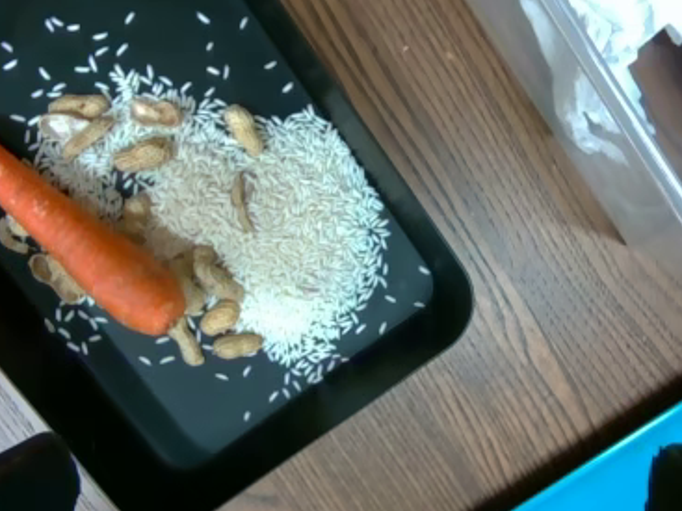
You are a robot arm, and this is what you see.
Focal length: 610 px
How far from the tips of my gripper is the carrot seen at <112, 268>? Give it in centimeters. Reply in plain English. The carrot seen at <112, 268> lies roughly 20.2 cm from the fingertips.
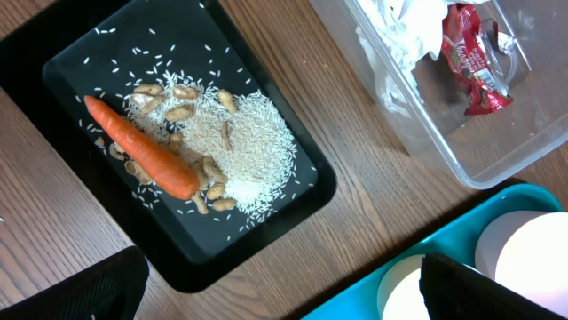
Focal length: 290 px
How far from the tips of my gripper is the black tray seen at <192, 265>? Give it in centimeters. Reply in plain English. The black tray seen at <192, 265> lies roughly 24.2 cm from the fingertips.
